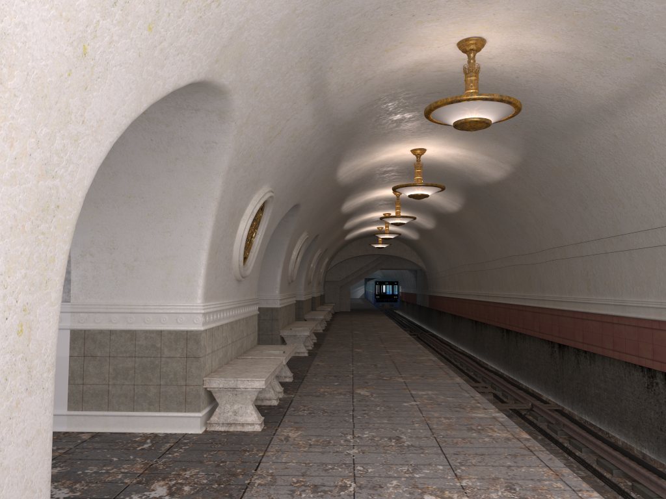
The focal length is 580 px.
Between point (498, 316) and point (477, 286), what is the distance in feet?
8.70

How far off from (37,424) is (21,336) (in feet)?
1.49

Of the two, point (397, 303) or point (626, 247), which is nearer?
point (626, 247)

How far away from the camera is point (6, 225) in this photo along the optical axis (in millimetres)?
2344

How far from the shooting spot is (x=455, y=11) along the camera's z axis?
17.7ft

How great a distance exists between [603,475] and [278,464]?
519cm

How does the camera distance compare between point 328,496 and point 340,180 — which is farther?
point 340,180

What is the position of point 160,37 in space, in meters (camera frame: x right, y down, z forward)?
(-0.91, -1.12, 3.04)

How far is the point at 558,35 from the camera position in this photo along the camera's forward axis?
576 cm

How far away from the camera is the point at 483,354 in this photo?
18478 millimetres

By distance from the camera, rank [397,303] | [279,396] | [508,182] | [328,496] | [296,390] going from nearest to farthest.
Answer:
[328,496] → [279,396] → [296,390] → [508,182] → [397,303]

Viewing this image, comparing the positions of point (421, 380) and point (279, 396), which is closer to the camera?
point (279, 396)

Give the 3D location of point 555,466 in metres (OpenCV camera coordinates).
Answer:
(1.74, 1.70, 4.52)

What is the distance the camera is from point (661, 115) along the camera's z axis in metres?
6.12

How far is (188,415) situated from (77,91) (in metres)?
3.70

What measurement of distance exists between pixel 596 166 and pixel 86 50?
7.27 meters

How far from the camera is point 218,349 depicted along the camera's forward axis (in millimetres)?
6242

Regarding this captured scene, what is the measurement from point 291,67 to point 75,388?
12.0ft

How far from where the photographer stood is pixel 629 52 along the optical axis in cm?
557

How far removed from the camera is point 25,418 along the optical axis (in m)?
2.57

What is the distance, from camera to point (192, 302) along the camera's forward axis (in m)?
5.59

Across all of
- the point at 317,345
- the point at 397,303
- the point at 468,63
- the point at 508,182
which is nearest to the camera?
the point at 468,63

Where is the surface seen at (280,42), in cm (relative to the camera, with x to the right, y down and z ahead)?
(-40, -159, 442)
